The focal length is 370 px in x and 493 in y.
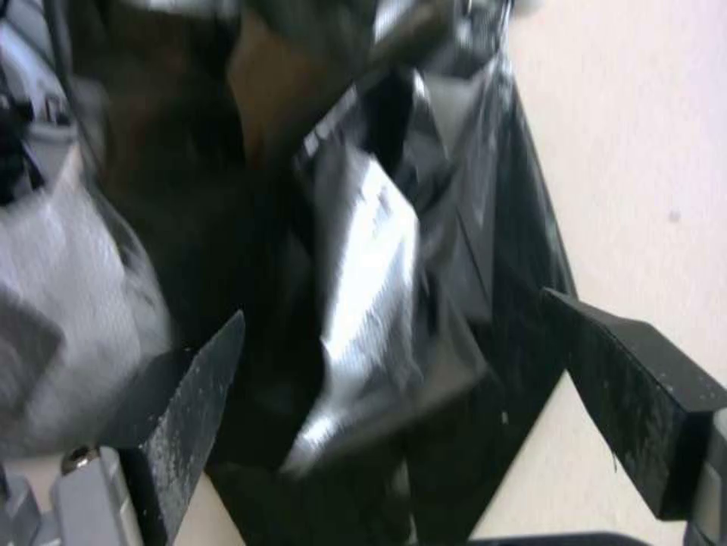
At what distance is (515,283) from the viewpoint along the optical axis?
227mm

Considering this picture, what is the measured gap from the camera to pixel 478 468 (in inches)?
8.91

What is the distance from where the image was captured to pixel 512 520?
0.23 meters

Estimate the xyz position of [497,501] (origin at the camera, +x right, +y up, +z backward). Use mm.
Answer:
(86, -109, -233)

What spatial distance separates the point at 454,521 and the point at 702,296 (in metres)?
0.17

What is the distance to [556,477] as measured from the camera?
0.734ft

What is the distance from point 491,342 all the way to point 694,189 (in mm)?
133

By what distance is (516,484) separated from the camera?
232mm

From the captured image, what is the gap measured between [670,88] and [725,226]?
0.07 meters

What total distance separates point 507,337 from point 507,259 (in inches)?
1.44

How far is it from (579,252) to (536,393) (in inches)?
2.99

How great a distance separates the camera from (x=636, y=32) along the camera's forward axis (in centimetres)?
23.7

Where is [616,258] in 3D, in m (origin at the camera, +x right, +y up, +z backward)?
(0.158, 0.008, -0.226)

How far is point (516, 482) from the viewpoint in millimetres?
233

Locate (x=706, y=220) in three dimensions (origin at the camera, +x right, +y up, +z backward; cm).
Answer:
(19.6, 2.3, -20.7)

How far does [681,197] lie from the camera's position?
0.21m

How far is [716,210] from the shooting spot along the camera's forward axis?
20.6 cm

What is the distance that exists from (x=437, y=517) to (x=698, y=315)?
0.17 metres
